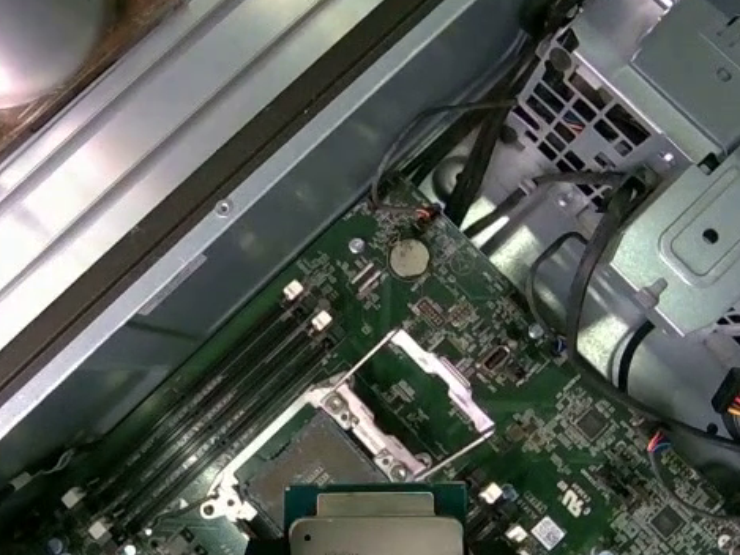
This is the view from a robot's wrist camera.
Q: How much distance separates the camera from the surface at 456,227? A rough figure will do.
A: 33 centimeters.
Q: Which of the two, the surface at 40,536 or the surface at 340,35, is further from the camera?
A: The surface at 340,35.
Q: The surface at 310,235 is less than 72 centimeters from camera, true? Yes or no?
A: Yes.
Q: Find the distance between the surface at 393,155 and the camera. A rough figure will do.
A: 32 centimeters.
